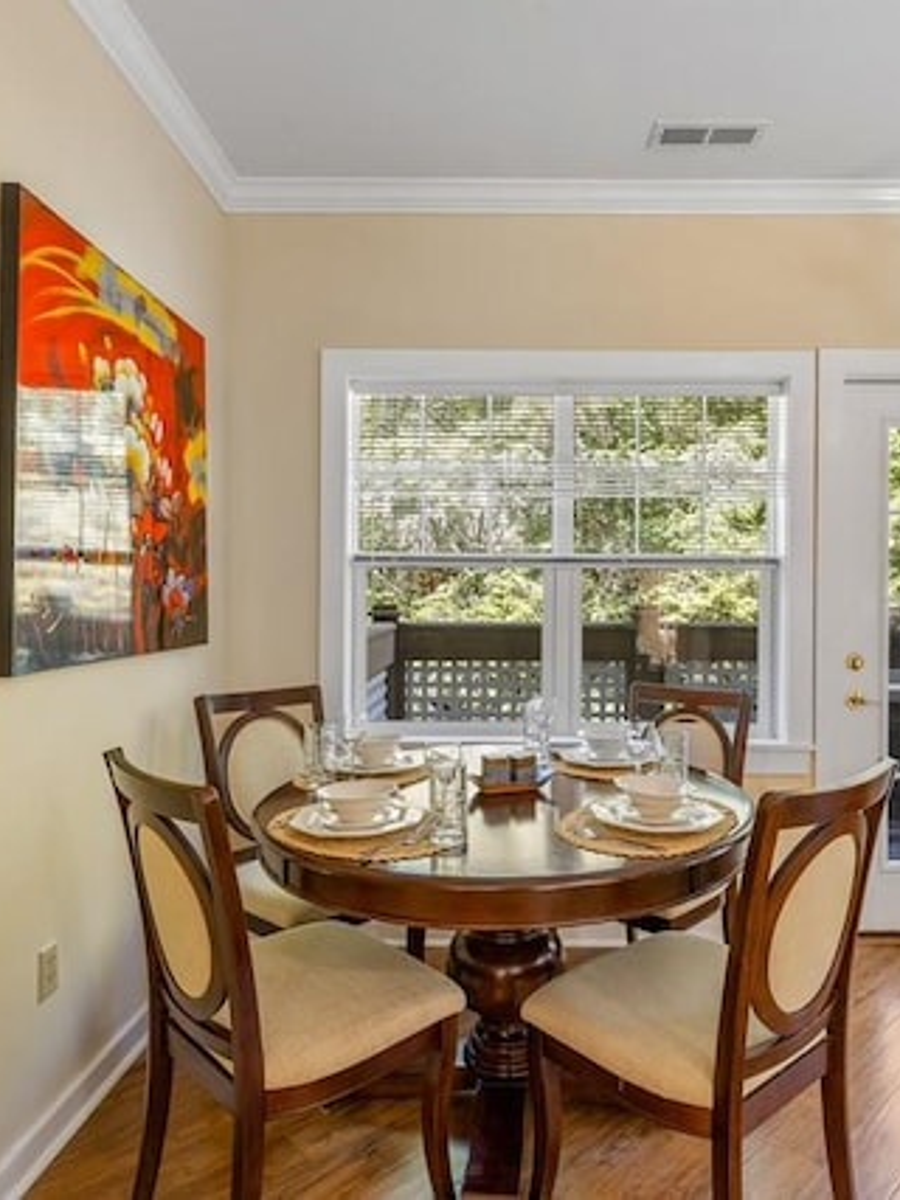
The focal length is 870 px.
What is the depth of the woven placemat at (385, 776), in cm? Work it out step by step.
Edge pixels: (287, 784), (427, 775)
Physical size: about 37.1 cm
Apparent size = sqrt((427 - 287)^2 + (784 - 775)^2) = 140 px
Depth = focal length * physical size / apparent size = 870 * 37.1 / 140 = 230.6 cm
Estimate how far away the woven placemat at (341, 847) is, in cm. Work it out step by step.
Edge pixels: (266, 832), (430, 836)
Physical size: about 33.3 cm
Apparent size = sqrt((430 - 266)^2 + (836 - 832)^2) = 164 px
Depth = focal length * physical size / apparent size = 870 * 33.3 / 164 = 176.7 cm
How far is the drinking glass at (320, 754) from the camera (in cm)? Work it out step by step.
Edge pixels: (317, 723), (314, 793)
Physical size: about 18.8 cm
Apparent size = sqrt((317 - 314)^2 + (793 - 723)^2) = 70 px
Depth = focal length * physical size / apparent size = 870 * 18.8 / 70 = 233.7 cm
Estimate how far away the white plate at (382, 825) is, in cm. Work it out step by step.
Edge pixels: (288, 821), (421, 820)
Physical size: about 28.4 cm
Apparent size = sqrt((421 - 288)^2 + (821 - 820)^2) = 133 px
Depth = focal length * physical size / apparent size = 870 * 28.4 / 133 = 185.8 cm
